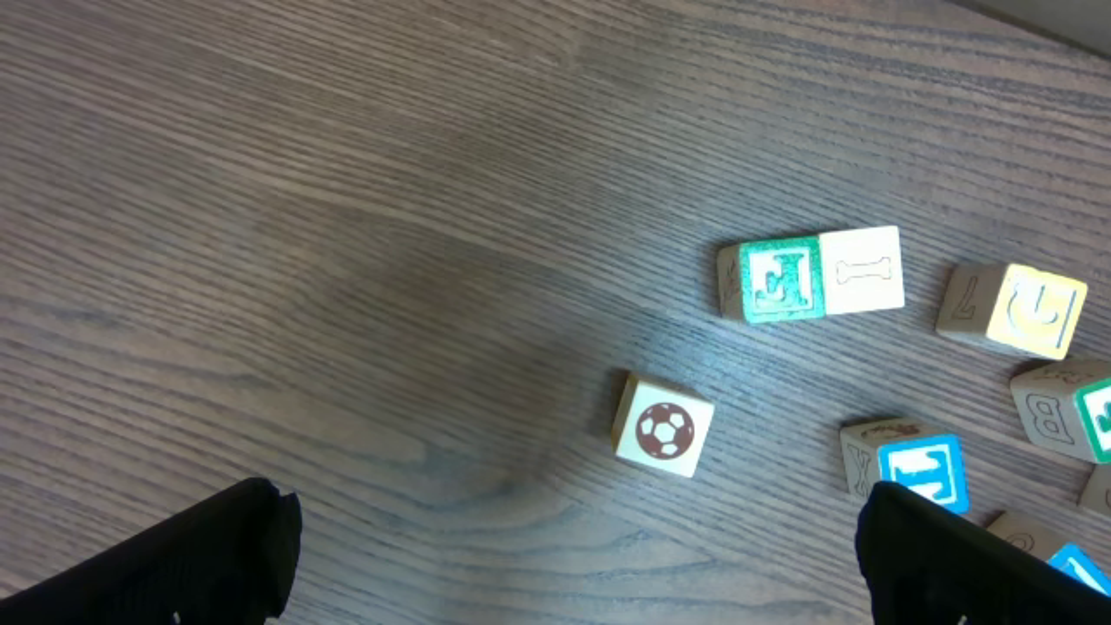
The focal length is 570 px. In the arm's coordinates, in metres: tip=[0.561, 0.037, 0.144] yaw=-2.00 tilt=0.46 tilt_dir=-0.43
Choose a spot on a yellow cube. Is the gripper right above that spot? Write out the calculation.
Yellow cube: at (1012, 304)
Where the gripper would land: (554, 393)
Gap right in the picture ≈ 0.170 m
Gap up in the picture ≈ 0.038 m
Picture right, in the arm's axes = (cos(yaw), sin(yaw)) = (cos(-2.00), sin(-2.00)) = (-0.416, -0.909)
Picture up, in the arm's axes = (-sin(yaw), cos(yaw)) = (0.909, -0.416)
Move = gap right * picture right + gap up * picture up = 0.170 * (-0.416, -0.909) + 0.038 * (0.909, -0.416) = (-0.036, -0.170) m
New position = tip + move = (0.561, 0.037) + (-0.036, -0.170) = (0.525, -0.133) m
Length of the move = sqrt((-0.036)^2 + (-0.170)^2) = 0.174 m
Lined up (within 0.02 m)? 0.174 >= 0.02, so no
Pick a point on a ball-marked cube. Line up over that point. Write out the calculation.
Ball-marked cube: at (662, 424)
Where the gripper would land: (554, 393)
Gap right in the picture ≈ 0.040 m
Gap up in the picture ≈ -0.007 m
Picture right, in the arm's axes = (cos(yaw), sin(yaw)) = (cos(-2.00), sin(-2.00)) = (-0.416, -0.909)
Picture up, in the arm's axes = (-sin(yaw), cos(yaw)) = (0.909, -0.416)
Move = gap right * picture right + gap up * picture up = 0.040 * (-0.416, -0.909) + (-0.007) * (0.909, -0.416) = (-0.023, -0.033) m
New position = tip + move = (0.561, 0.037) + (-0.023, -0.033) = (0.538, 0.004) m
Length of the move = sqrt((-0.023)^2 + (-0.033)^2) = 0.040 m
Lined up already (within 0.02 m)? 0.040 >= 0.02, so no
